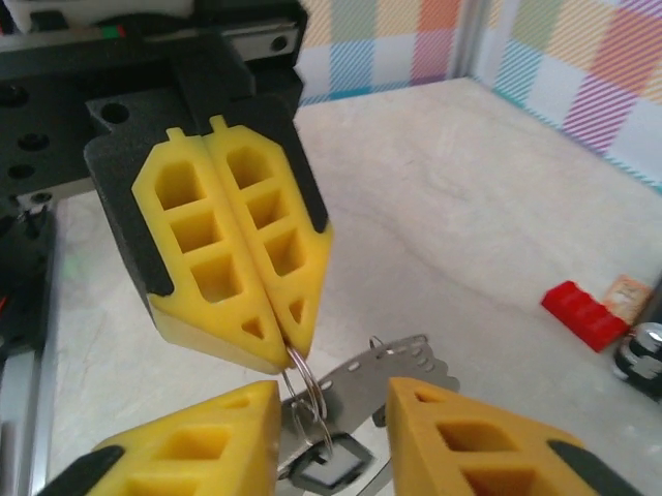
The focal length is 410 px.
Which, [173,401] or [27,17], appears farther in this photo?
[173,401]

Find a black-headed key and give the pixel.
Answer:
(329,472)

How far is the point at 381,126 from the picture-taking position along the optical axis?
0.64 metres

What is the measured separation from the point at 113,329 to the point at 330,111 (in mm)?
479

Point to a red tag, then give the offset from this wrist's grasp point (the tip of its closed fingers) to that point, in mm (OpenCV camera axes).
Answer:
(582, 313), offset (228, 22, 268)

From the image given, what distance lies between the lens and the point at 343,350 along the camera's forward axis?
356mm

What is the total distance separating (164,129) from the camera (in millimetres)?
95

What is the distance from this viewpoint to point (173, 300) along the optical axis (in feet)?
0.30

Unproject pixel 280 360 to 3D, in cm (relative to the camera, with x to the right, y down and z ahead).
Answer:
(-1.1, 2.7, 10.0)

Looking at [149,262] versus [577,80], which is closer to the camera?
[149,262]

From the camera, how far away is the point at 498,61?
754 mm

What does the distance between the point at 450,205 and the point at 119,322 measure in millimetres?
387

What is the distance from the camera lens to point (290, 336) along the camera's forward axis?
102mm

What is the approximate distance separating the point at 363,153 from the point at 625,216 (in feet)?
1.11

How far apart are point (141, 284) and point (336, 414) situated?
0.06m

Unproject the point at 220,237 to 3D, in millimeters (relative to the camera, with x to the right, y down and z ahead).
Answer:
(-25, -3, 98)

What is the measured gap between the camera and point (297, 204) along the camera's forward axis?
0.11 m

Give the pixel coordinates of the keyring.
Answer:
(301, 377)

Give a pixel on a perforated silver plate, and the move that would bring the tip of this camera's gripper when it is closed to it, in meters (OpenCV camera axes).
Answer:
(398, 364), offset (0.021, 0.001, 0.034)

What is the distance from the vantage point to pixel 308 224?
0.11 m
